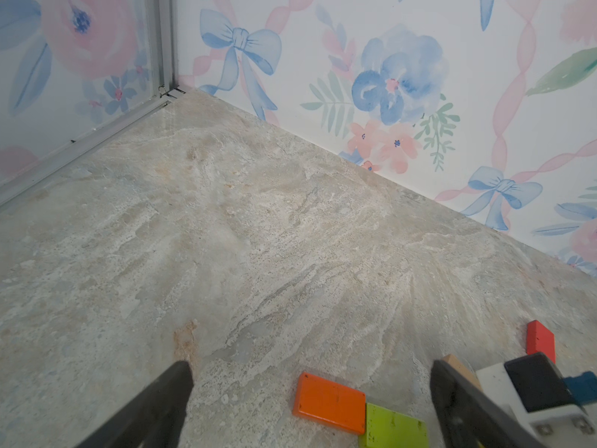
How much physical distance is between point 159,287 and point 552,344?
50.4 centimetres

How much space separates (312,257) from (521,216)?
19.69 inches

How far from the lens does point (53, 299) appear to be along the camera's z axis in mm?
213

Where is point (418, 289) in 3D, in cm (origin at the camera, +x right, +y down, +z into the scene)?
(16.7, 8.5, 33.5)

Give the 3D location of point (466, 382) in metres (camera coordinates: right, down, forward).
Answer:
(0.054, 0.047, 0.076)

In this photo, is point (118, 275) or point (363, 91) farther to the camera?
point (363, 91)

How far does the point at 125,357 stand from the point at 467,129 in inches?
22.23

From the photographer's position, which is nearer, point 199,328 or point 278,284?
point 199,328

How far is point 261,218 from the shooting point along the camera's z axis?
1.081 feet

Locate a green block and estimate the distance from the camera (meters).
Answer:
[394, 428], 0.208 meters

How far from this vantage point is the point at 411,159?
49.3cm

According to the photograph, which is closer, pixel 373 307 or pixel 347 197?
pixel 373 307

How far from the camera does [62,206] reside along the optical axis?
26.6 cm

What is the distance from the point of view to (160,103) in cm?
41.9

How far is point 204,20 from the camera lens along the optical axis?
1.440ft

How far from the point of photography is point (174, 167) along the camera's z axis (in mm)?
341

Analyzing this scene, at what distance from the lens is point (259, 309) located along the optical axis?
0.254 m

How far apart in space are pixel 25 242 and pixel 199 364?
0.187 m
